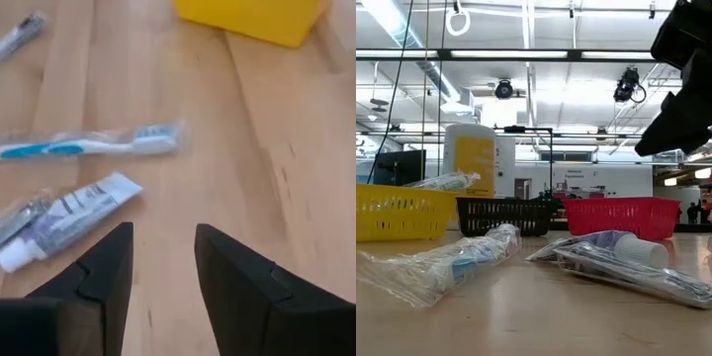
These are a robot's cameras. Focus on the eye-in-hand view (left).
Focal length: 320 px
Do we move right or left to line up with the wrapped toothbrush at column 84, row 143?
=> left
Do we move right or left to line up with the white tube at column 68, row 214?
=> left
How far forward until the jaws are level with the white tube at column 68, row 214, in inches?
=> 3.7in
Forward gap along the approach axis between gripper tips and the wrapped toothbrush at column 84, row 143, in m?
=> 0.149m
